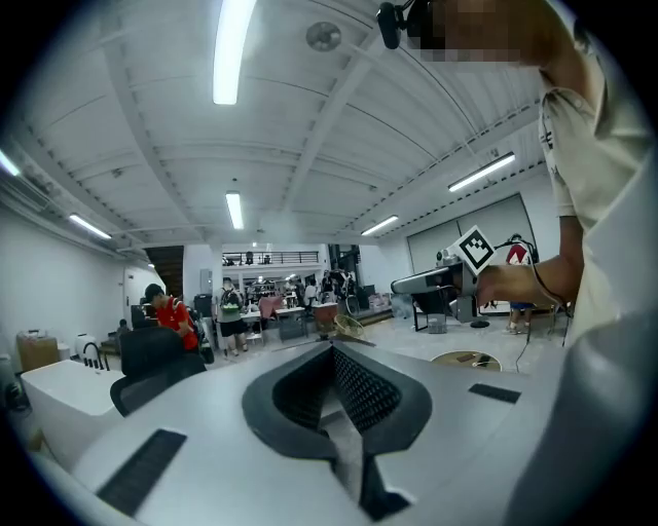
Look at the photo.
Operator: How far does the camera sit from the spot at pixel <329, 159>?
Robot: 1.88 meters
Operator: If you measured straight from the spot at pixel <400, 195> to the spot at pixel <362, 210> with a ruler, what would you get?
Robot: 1.00 meters
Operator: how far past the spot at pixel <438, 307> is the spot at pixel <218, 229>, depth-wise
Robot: 3.13 meters
